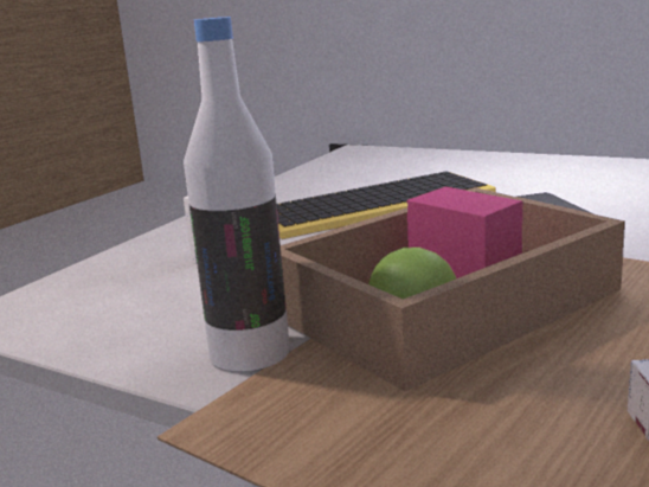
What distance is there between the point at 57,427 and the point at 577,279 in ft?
4.99

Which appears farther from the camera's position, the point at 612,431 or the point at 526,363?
the point at 526,363

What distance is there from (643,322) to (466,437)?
10.15 inches

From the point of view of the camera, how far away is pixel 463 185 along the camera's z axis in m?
1.14

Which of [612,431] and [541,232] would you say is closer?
[612,431]

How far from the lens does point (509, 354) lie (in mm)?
654

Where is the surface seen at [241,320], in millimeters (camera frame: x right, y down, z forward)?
(-73, 67, 642)

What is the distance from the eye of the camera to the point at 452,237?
73.6cm

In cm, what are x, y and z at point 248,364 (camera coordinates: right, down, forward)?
(-6.8, 10.7, 65.6)

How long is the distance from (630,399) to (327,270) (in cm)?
27.0

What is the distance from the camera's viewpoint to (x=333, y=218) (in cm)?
103.5

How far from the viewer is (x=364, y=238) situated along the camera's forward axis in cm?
79.5

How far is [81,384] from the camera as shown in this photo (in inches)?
26.66

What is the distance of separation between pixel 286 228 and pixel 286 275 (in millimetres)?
294

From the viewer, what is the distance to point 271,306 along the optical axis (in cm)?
65.1

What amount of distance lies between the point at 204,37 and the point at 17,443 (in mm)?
1519

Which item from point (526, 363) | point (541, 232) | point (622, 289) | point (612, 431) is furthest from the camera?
point (541, 232)

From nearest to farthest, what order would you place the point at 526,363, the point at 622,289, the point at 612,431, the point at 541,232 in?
the point at 612,431 → the point at 526,363 → the point at 622,289 → the point at 541,232

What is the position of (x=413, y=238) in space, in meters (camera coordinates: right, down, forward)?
(0.094, -0.005, 0.776)

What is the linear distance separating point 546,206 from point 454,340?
25.3cm

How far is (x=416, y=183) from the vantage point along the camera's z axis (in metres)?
1.17

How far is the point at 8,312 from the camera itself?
2.722ft
